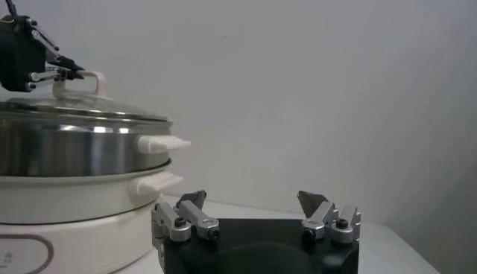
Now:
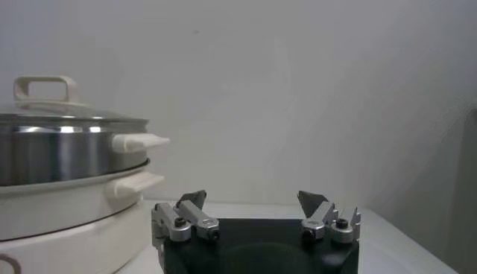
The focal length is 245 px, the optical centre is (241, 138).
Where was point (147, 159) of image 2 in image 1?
[169, 159]
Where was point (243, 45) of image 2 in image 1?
[268, 52]
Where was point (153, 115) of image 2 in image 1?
[178, 116]
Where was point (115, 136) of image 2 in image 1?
[141, 137]
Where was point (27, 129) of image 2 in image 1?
[65, 127]
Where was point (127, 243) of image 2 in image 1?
[145, 237]
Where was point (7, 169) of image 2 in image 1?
[48, 162]
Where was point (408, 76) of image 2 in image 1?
[440, 91]
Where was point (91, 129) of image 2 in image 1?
[120, 130]
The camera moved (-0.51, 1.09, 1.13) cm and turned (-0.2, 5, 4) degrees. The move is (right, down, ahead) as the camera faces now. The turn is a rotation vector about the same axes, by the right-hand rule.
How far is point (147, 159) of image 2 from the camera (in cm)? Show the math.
Same point in image 1: (169, 159)
Lens distortion: small
With the camera's turn undone = (169, 159) rotated by (0.2, -5, -4) degrees = (147, 165)
Parallax in y = 165 - 159 = 6 px, too small to triangulate
Depth by eye ≈ 41.0 cm
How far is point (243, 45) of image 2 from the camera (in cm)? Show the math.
Same point in image 1: (268, 52)
Lens distortion: small
With the camera's turn undone = (268, 52) rotated by (0.2, -5, -4) degrees = (240, 51)
Parallax in y = 51 - 45 = 6 px, too small to triangulate
Depth by eye ≈ 64.7 cm
